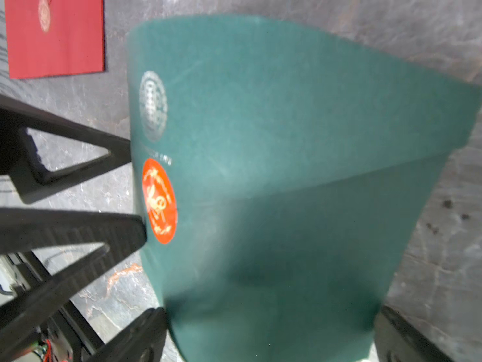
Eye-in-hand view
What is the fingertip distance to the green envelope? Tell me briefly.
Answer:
I'd put it at 3.5 inches.
